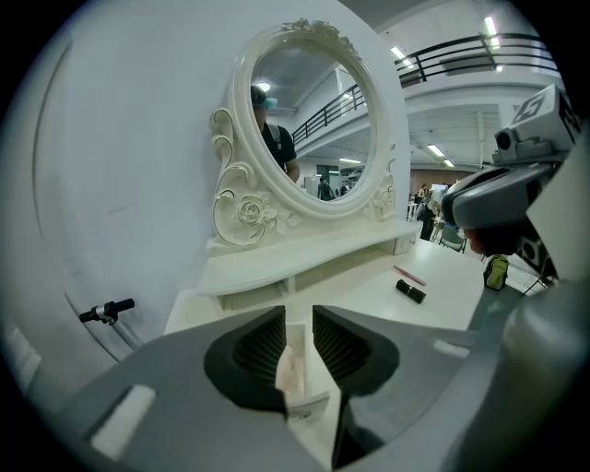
Question: Let me know the depth of the shelf at (x=304, y=258). (Unit: inches) Answer in a sentence.
Answer: The depth is 11.2 inches.

Question: The spot at pixel (x=318, y=256) from the spot at pixel (x=240, y=195), distance, in inches? Tell me briefly.
Answer: Close to 8.5 inches.

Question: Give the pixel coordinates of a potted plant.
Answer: I don't see a potted plant.

Question: Where in the image can you see a black lipstick?
Answer: (x=410, y=292)

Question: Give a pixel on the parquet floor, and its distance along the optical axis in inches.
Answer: This photo doesn't show any parquet floor.

